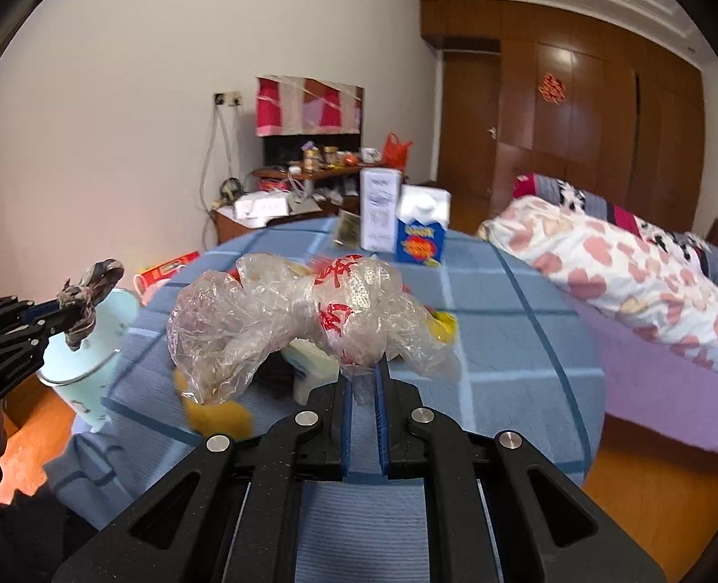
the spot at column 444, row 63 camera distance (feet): 9.7
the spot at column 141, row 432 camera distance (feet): 0.5
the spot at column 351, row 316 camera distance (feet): 0.4
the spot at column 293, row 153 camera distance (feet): 5.2
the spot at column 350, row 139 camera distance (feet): 6.3
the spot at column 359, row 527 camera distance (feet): 0.4
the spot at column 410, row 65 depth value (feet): 8.3
